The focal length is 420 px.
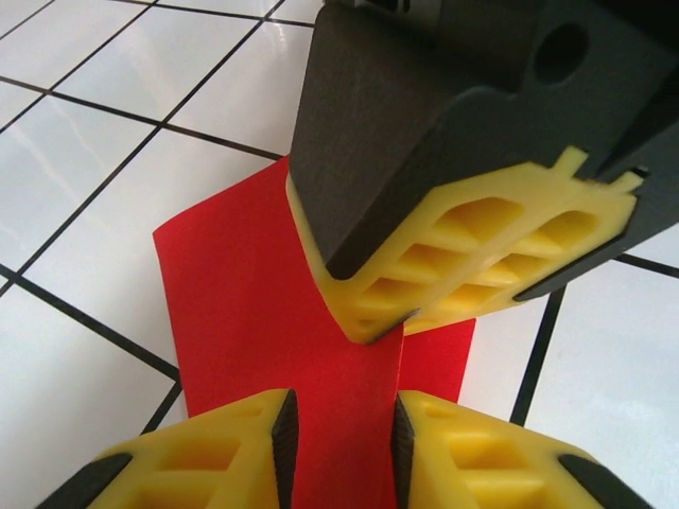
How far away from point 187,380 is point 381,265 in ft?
0.328

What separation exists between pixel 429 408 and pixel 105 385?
0.119 meters

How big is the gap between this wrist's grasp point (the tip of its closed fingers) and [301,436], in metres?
0.032

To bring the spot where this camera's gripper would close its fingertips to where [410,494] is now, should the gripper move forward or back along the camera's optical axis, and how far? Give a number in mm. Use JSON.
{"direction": "back", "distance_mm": 20}

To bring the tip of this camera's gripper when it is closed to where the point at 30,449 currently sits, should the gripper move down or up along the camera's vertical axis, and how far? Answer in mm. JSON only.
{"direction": "down", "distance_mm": 30}

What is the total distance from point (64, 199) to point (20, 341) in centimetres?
7.3

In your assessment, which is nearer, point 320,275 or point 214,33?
point 320,275

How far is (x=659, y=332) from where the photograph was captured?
0.124m

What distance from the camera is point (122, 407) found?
140 millimetres

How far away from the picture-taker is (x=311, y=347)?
131mm

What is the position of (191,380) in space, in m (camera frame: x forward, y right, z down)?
(0.139, -0.049, 0.041)

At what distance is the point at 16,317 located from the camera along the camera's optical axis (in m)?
0.168

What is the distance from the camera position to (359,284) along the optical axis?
72mm

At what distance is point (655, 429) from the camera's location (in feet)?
0.366

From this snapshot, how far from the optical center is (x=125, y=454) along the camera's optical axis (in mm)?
65

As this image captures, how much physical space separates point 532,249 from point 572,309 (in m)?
0.078

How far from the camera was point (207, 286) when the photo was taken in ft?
0.516

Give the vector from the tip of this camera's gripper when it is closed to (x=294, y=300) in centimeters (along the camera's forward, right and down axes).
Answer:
(5.0, -1.6, -1.9)

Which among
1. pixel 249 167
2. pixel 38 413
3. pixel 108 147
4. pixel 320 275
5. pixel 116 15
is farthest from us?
pixel 116 15

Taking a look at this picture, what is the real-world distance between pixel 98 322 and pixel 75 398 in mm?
28

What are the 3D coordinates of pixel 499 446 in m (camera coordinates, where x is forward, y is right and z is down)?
(0.070, 0.027, 0.032)

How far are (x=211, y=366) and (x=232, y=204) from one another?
0.071 meters

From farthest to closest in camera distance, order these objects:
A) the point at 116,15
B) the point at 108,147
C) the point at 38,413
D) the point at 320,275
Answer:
1. the point at 116,15
2. the point at 108,147
3. the point at 38,413
4. the point at 320,275

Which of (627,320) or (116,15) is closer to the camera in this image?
(627,320)

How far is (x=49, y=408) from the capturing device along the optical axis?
14.4 cm

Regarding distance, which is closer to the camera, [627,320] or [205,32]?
[627,320]

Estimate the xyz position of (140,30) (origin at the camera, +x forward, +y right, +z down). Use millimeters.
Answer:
(281, -133, -153)
